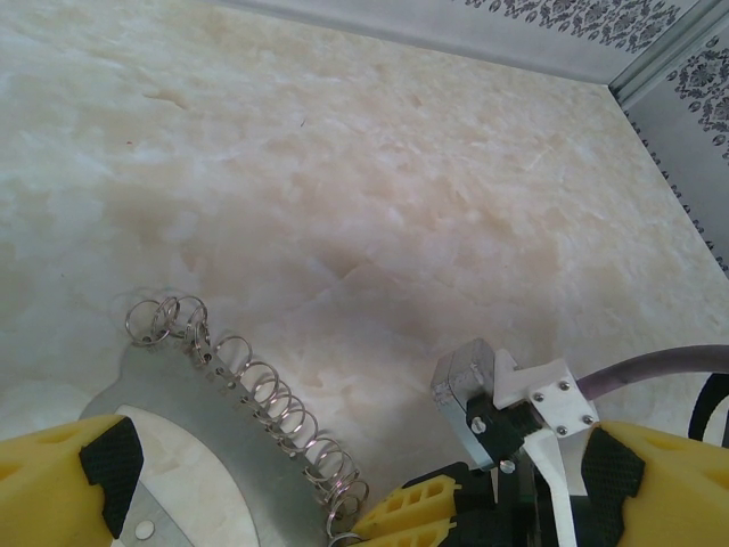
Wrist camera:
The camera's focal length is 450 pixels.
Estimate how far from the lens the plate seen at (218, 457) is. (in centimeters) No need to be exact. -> 23
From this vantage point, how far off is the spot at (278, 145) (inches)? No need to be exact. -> 13
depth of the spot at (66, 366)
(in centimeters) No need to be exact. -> 22
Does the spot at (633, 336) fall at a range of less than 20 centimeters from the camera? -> No.
